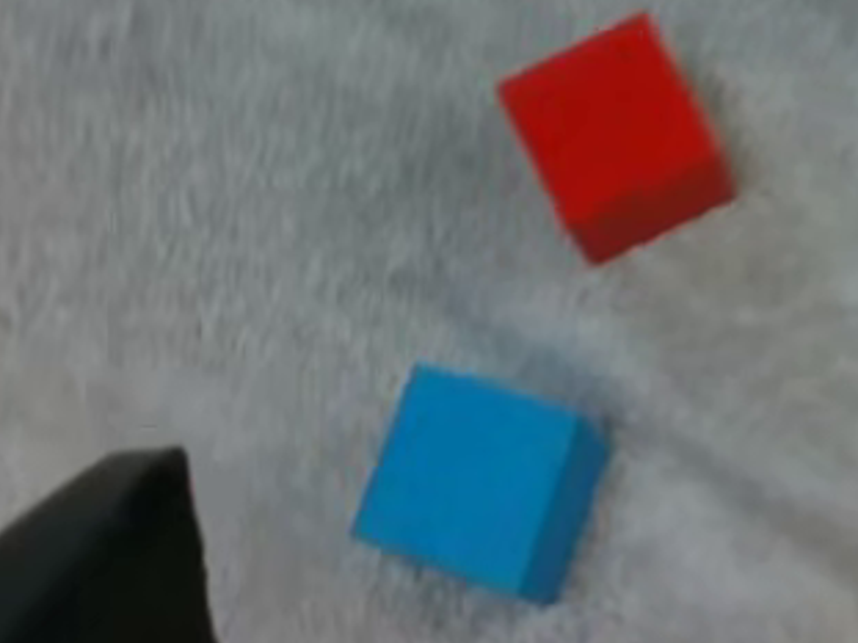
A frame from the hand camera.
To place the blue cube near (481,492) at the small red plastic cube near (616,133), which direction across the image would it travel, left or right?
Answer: right
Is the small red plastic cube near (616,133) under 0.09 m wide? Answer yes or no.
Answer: yes
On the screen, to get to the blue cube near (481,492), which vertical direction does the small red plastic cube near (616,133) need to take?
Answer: down
